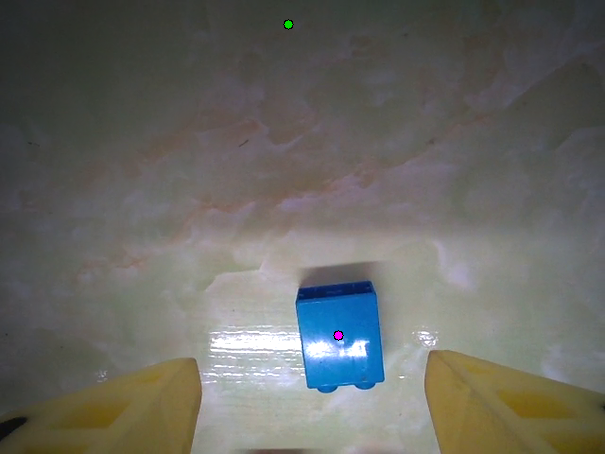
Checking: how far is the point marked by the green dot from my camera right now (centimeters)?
That's 14.2 cm.
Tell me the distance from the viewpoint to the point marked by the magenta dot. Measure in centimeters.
It's 14.5 cm away.
